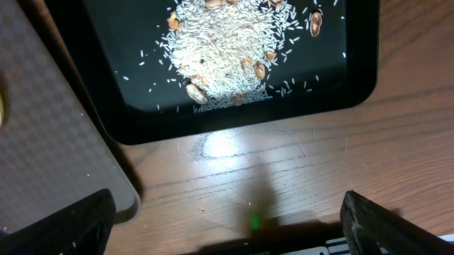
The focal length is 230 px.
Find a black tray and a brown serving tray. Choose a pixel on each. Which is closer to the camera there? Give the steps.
Black tray: at (247, 116), depth ≈ 25.4 cm
Brown serving tray: at (42, 142), depth ≈ 30.2 cm
Comparison: 25.4 < 30.2
Closer to the camera: black tray
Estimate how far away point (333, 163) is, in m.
0.291
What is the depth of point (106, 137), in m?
0.293
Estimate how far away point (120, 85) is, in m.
0.262
